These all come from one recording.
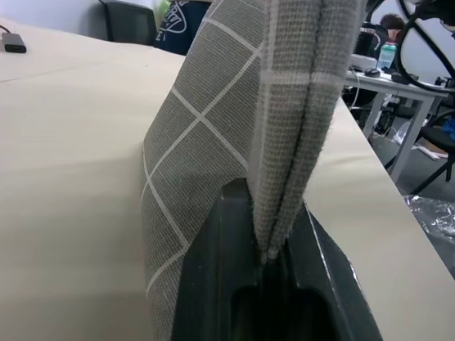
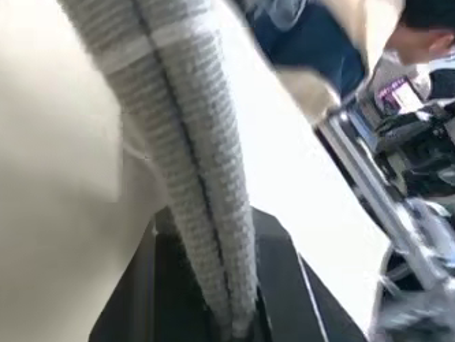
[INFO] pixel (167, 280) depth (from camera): 6.4 cm
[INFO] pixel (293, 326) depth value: 6.1 cm
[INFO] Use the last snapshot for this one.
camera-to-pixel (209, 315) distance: 6.3 cm
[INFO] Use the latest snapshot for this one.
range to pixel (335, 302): 6.8 cm
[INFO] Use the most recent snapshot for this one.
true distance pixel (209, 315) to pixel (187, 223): 1.2 cm
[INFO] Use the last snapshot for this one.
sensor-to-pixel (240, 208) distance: 6.1 cm
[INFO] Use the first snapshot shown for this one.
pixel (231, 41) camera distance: 13.2 cm
